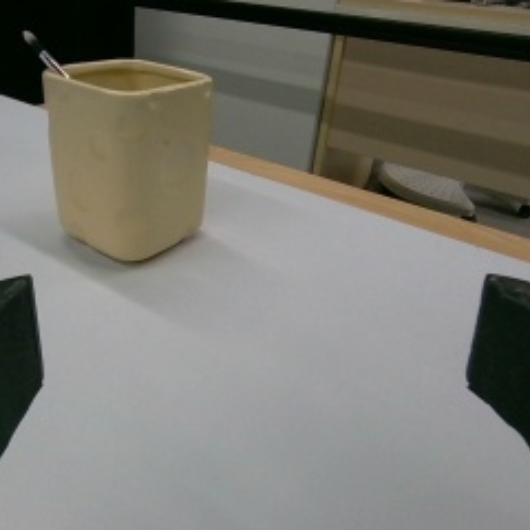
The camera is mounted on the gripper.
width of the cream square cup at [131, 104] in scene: 9.6 centimeters.
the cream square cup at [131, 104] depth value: 24.9 centimeters.
